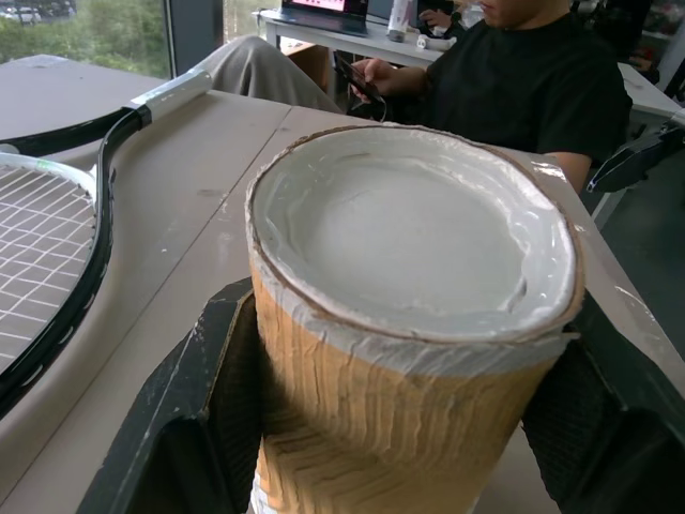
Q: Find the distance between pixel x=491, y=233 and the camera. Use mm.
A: Approximately 73 mm.
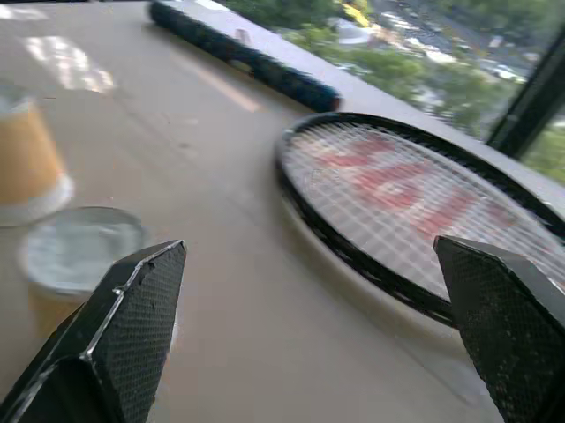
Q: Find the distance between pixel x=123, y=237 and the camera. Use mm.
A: Approximately 166 mm.
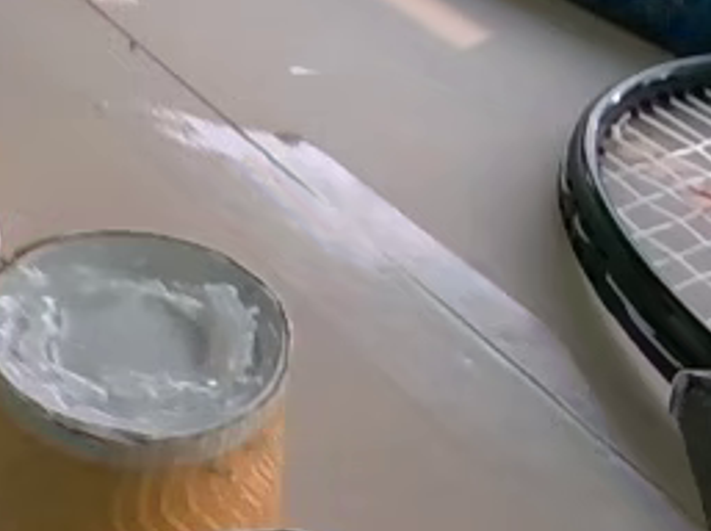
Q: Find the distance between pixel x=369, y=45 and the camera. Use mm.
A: Approximately 456 mm.
